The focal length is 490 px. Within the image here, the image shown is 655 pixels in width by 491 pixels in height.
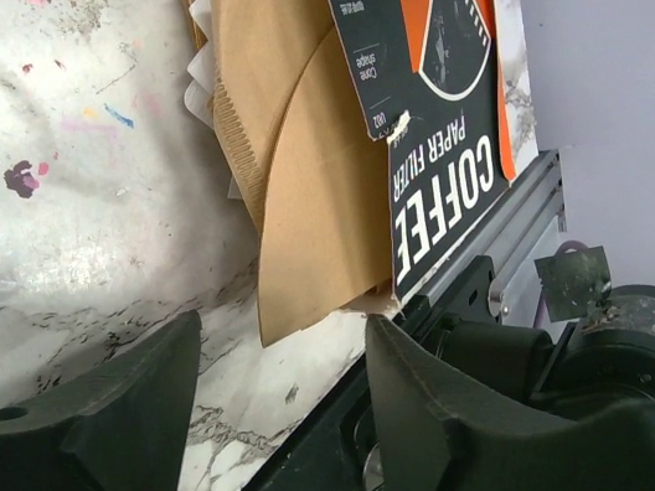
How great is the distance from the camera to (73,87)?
13.9cm

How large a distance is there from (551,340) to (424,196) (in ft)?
0.469

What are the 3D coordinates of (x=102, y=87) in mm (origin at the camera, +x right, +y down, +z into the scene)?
(-69, -48, 146)

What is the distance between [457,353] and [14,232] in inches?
9.33

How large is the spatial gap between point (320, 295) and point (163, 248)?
57mm

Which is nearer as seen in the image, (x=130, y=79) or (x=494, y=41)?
(x=130, y=79)

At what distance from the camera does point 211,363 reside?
17.9 centimetres

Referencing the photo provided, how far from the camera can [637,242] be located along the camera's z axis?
1.677 ft

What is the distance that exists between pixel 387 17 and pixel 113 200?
0.108 meters

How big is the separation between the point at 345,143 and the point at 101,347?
10.3 centimetres

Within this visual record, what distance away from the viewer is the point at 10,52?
0.126m

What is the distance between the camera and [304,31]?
15.4 cm

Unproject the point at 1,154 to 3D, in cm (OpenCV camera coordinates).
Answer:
(-8.6, -2.4, 12.4)

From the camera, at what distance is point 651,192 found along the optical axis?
1.595 feet

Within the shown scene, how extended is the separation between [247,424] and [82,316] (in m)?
0.084

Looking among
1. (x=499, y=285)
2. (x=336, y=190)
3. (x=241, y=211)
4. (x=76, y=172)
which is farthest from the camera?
(x=499, y=285)

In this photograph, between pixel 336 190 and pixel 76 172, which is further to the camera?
pixel 336 190

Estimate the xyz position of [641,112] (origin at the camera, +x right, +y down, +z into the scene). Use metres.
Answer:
(0.289, -0.122, 0.461)

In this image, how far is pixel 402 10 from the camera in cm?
17.4

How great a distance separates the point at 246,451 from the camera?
0.193 meters

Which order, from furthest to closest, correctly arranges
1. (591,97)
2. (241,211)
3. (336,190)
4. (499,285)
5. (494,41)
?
(591,97)
(499,285)
(494,41)
(241,211)
(336,190)

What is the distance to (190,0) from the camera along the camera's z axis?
164mm

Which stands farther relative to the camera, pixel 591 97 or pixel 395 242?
pixel 591 97
